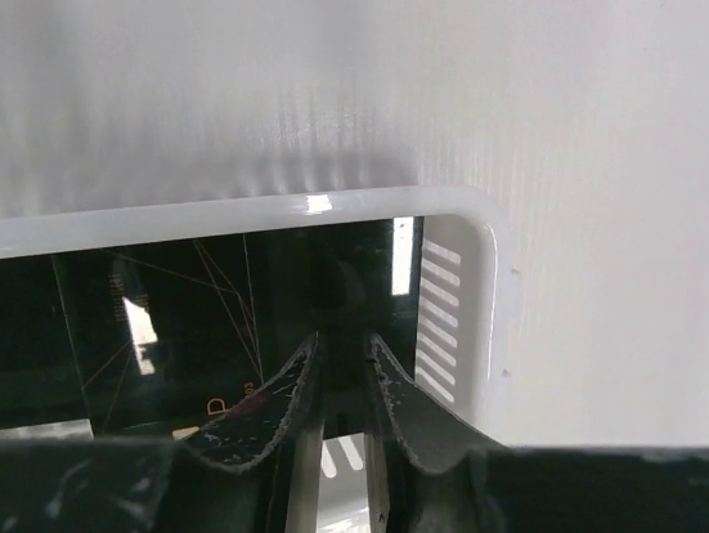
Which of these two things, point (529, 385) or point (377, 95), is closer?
point (377, 95)

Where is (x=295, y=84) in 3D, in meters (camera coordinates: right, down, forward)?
(-0.018, -0.056, 0.155)

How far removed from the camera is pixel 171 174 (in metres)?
0.15

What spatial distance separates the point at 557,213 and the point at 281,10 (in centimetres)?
12.8

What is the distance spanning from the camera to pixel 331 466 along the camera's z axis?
0.19 m

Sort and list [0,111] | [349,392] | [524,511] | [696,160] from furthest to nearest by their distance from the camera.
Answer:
[696,160] → [349,392] → [0,111] → [524,511]

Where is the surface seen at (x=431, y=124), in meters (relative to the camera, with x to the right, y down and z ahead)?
(0.026, -0.049, 0.173)

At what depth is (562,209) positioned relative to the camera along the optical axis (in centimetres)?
20.2

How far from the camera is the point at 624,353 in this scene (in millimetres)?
239

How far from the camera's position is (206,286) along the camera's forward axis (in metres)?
0.16

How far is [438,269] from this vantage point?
173mm

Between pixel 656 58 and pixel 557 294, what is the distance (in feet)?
0.33

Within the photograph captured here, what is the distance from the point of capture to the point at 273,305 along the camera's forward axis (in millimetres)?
168

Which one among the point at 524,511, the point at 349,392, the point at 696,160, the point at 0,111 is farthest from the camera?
the point at 696,160

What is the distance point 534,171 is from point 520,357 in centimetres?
7.9

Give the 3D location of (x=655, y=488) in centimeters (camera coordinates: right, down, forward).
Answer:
(1.9, 1.4, 3.2)

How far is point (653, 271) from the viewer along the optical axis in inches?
9.03

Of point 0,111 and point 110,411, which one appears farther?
point 110,411

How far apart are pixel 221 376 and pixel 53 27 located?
0.11 m

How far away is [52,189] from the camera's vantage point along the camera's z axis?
0.14 metres

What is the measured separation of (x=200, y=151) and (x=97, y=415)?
0.09m
